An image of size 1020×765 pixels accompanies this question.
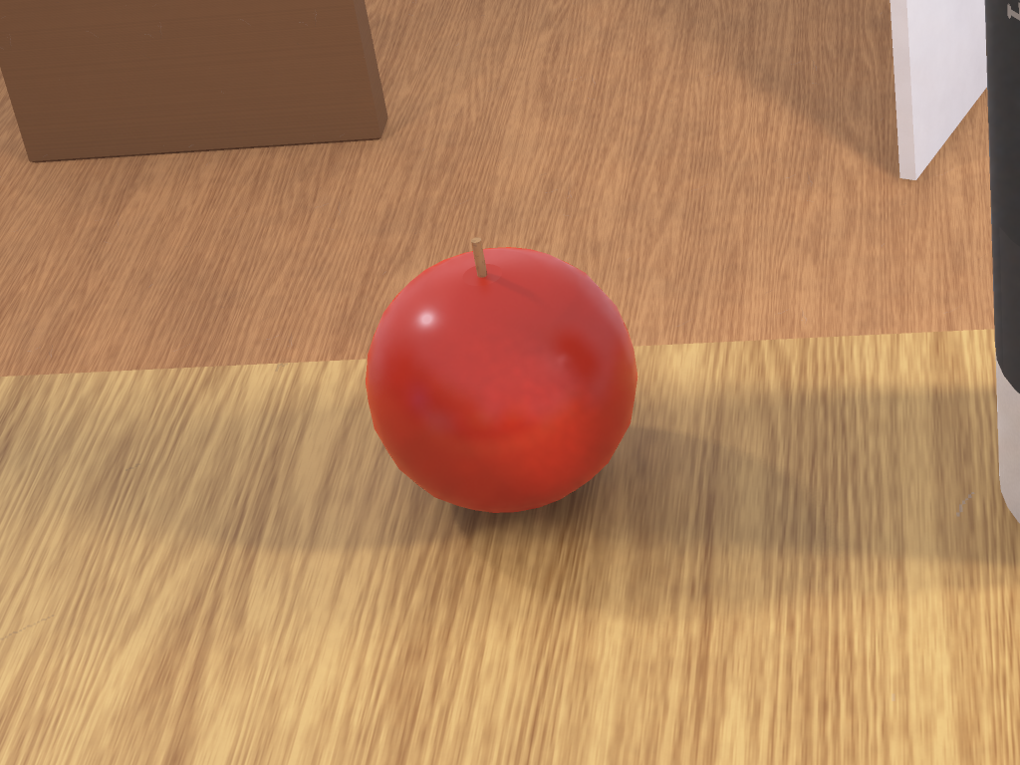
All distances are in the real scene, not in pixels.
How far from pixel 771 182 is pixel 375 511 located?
133.8cm

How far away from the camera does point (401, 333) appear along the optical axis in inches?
21.84

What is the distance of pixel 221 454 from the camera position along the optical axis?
622 mm

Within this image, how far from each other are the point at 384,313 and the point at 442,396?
37mm

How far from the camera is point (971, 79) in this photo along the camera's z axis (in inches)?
75.72

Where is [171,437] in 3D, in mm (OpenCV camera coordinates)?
(-95, 16, 633)

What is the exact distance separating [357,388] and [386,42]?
1.615 metres

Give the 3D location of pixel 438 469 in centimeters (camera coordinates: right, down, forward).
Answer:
(-1.8, 2.1, 55.4)

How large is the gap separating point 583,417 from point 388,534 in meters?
0.067

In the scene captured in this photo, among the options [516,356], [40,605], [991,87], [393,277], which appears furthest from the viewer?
[393,277]

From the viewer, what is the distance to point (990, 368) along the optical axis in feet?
1.977

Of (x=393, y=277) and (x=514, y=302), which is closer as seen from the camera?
(x=514, y=302)

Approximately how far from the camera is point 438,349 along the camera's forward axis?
21.49 inches

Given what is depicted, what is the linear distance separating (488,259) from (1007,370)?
0.130 metres

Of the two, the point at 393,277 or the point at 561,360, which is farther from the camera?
the point at 393,277

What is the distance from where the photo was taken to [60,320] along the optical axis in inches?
73.88

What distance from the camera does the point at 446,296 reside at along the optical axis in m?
0.554

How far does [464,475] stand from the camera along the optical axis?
0.552 m

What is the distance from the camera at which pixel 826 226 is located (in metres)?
1.819

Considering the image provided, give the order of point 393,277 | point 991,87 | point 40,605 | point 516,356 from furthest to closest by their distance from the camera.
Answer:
point 393,277, point 40,605, point 516,356, point 991,87

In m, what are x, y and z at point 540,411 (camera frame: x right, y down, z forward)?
(0.007, 0.007, 0.543)

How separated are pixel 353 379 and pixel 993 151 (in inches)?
8.44
